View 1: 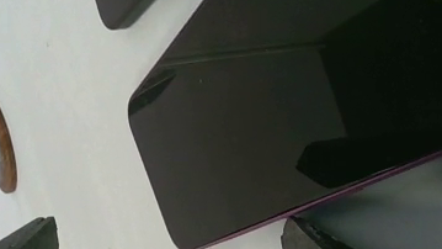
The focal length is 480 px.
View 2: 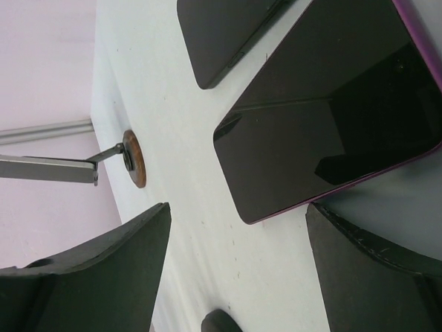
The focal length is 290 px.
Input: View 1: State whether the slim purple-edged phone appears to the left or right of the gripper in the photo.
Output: right
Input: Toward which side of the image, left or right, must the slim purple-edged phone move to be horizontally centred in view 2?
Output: left
